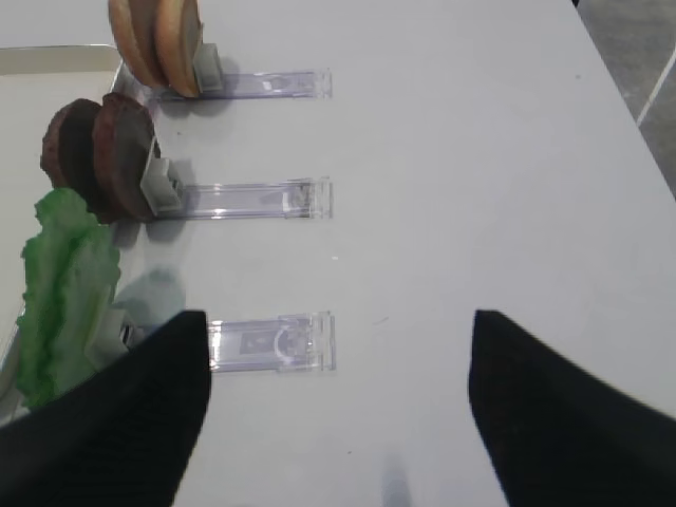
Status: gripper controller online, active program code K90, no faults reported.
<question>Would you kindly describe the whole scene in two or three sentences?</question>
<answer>A white tabletop fills most of the view, with three clear plastic strips lying across its left half. At the left ends of the strips stand tan bun-like pieces, dark brown patty-like discs and a ruffled green leaf, beside a pale tray at the edge. Two blurry dark gripper fingers reach in from the bottom, and a bit of grey floor shows at the upper right.</answer>
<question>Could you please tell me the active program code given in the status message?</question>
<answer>K90</answer>
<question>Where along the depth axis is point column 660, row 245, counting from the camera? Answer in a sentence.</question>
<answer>Looking through the camera, point column 660, row 245 is about 14.8 inches away.</answer>
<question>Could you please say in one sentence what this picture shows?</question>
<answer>It shows toy-like burger ingredients, including bun pieces, brown patties and a green lettuce leaf, held in clear plastic tracks on a white table, with two dark gripper fingers in the foreground.</answer>
